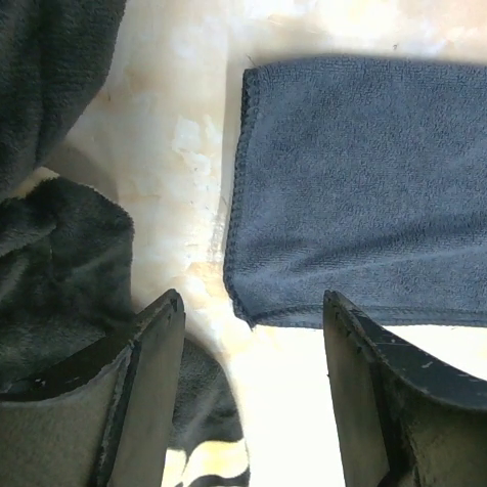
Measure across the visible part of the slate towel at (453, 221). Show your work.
Actual size ≈ 14.9 cm
Endpoints: (451, 323), (457, 64)
Apparent size = √((457 - 451)² + (323 - 64)²) = 259 px
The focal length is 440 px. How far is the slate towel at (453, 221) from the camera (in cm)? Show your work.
Distance = focal length · actual size / apparent size = 440 · 14.9 / 259 = 25.3 cm
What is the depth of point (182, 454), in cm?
24.8
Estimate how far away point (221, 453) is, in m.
0.283
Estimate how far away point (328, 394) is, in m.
0.287
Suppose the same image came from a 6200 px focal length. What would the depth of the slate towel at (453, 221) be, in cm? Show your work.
Distance = focal length · actual size / apparent size = 6200 · 14.9 / 259 = 356.7 cm
